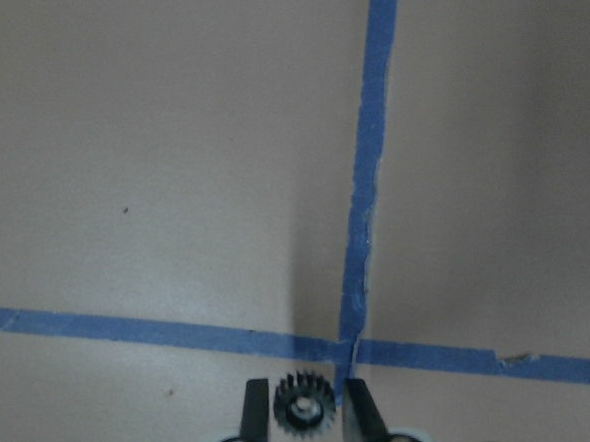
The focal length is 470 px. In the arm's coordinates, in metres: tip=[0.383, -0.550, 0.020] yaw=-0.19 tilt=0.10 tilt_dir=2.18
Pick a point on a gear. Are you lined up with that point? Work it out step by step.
Gear: pixel (304, 398)
Spot straight below the gripper: (305, 402)
Error right in the image ≈ 0.000 m
Error up in the image ≈ 0.002 m
Image right, in the arm's axes = (cos(yaw), sin(yaw)) = (cos(-0.19), sin(-0.19)) = (0.982, -0.189)
Image up, in the arm's axes = (-sin(yaw), cos(yaw)) = (0.189, 0.982)
Move = error right · image right + error up · image up = 0.000 · (0.982, -0.189) + 0.002 · (0.189, 0.982) = (0.000, 0.002) m
New position = tip + move = (0.383, -0.550) + (0.000, 0.002) = (0.383, -0.548) m
Length of the move = √(0.000² + 0.002²) = 0.002 m
Lined up (within 0.02 m)? 0.002 < 0.02, so yes
